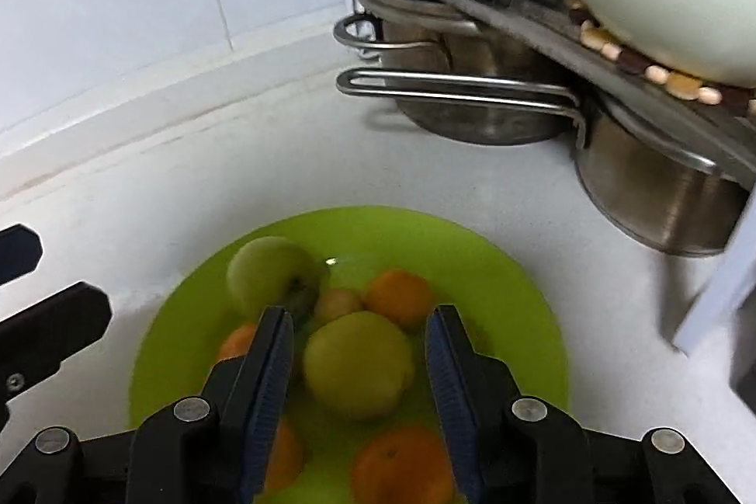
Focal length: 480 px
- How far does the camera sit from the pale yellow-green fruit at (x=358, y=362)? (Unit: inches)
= 7.4
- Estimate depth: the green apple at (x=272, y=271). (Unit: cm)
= 23.1
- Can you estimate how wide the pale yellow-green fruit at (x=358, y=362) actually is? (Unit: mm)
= 46
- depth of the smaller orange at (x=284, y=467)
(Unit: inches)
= 6.9
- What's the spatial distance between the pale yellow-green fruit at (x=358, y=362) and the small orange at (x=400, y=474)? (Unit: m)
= 0.051
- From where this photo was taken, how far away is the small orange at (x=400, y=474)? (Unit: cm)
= 15.6
